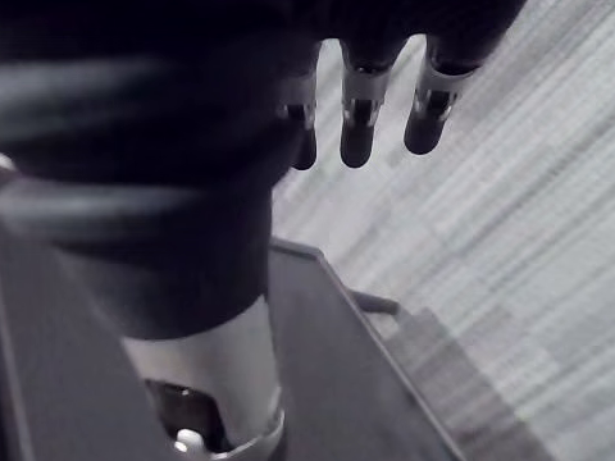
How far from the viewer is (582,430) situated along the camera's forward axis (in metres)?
0.558

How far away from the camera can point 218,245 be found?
6.0cm

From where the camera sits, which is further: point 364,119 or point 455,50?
point 364,119

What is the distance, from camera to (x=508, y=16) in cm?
10.0

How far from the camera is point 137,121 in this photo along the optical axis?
0.048m

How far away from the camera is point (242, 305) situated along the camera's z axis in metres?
0.068

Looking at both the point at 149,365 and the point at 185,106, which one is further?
the point at 149,365

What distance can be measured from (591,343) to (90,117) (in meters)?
0.658

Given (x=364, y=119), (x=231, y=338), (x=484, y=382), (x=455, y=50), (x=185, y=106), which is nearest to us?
(x=185, y=106)

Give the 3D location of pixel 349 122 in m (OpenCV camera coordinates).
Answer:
(0.018, -0.047, 0.171)

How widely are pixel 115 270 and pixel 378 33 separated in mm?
73

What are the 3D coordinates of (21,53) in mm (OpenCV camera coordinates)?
(-36, -22, 49)

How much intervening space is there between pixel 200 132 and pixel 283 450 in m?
0.091

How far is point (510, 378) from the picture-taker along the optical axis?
59.8 centimetres

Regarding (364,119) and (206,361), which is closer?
(206,361)

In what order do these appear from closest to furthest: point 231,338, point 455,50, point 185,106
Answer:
point 185,106
point 231,338
point 455,50

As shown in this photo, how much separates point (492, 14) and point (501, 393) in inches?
26.00

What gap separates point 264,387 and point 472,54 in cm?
10.7

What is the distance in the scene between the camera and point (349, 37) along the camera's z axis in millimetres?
87

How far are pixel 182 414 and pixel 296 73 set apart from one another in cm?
7.0

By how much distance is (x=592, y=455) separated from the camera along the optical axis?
559 mm

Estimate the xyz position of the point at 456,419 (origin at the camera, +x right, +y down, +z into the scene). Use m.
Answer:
(0.269, 0.340, 0.679)

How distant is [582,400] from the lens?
54.9cm
